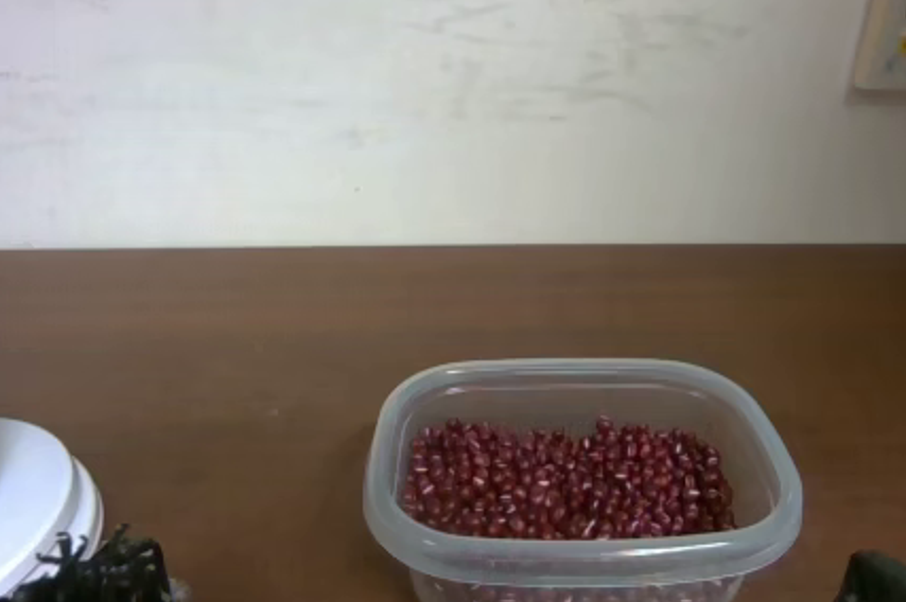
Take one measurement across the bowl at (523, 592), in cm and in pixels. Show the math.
Physical size ≈ 15.3 cm
Edge pixels: (366, 503), (800, 503)
Size in the image = 800 − 366 = 434 px
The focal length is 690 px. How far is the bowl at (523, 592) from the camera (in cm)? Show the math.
Depth = focal length × physical size / size in the image = 690 × 15.3 / 434 = 24.3 cm
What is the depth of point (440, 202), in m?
0.606
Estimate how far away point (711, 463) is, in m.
0.302
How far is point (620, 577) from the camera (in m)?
0.222
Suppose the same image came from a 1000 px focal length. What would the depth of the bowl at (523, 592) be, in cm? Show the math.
Depth = focal length × physical size / size in the image = 1000 × 15.3 / 434 = 35.3 cm
